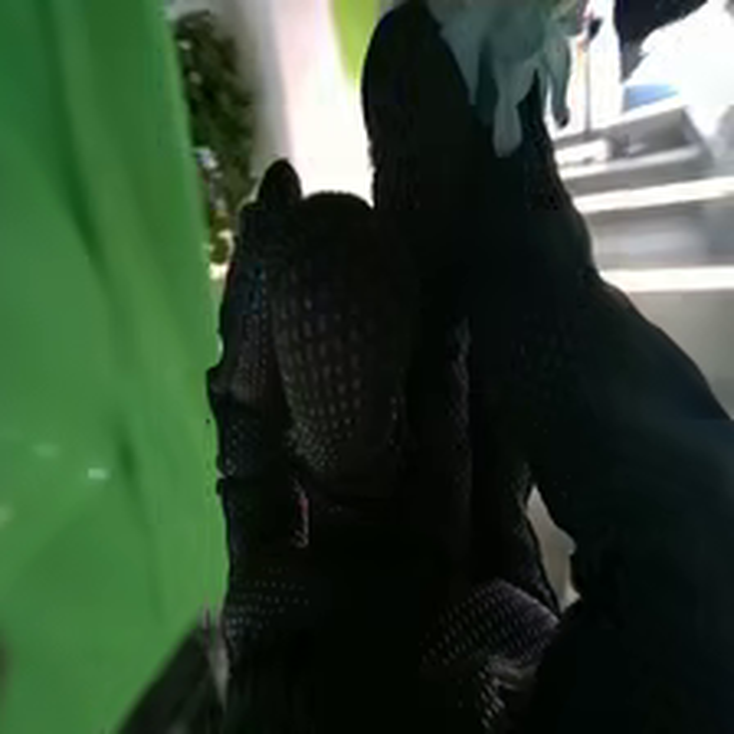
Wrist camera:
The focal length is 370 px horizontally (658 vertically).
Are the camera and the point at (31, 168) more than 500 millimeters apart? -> Yes
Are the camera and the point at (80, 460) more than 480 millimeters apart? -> Yes
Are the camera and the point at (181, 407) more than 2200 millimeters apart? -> No
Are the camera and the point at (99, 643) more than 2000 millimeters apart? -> No
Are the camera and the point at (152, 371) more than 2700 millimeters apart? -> No
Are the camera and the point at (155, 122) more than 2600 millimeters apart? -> No
